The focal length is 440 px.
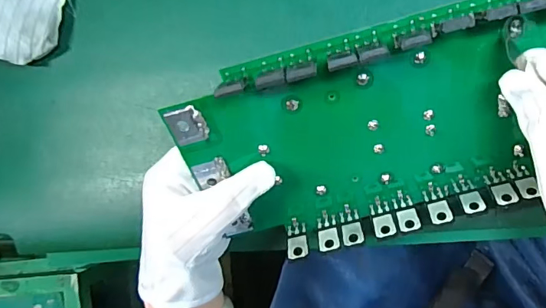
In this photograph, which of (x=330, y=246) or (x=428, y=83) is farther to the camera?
(x=330, y=246)

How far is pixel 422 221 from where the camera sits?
29.5 cm

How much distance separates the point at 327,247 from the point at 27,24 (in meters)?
0.309

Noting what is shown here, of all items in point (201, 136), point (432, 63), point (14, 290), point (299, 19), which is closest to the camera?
point (432, 63)

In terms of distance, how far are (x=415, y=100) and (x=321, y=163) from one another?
0.251ft

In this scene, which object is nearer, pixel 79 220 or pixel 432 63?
pixel 432 63

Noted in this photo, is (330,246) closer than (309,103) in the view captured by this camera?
No

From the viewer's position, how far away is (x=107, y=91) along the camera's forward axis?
1.327 feet

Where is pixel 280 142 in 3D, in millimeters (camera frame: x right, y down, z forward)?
(7, -7, 293)

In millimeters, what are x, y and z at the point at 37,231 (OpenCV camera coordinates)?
(-202, 67, 423)

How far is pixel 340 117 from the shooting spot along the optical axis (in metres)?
0.282

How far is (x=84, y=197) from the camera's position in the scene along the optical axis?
0.410 m

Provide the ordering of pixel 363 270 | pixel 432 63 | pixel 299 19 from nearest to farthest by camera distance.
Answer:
pixel 432 63
pixel 299 19
pixel 363 270

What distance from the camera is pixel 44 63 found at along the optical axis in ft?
1.378

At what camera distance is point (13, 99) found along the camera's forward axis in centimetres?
43.1

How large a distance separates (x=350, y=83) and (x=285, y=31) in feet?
0.378

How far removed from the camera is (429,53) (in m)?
0.258

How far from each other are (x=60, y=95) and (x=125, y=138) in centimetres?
7.4

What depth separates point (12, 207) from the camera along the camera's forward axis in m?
0.431

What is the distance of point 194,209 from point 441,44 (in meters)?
0.191

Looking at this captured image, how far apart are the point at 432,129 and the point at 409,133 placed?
0.052 feet

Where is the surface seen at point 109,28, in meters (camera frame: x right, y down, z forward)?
(-0.137, -0.109, 0.404)

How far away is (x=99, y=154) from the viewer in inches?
15.93
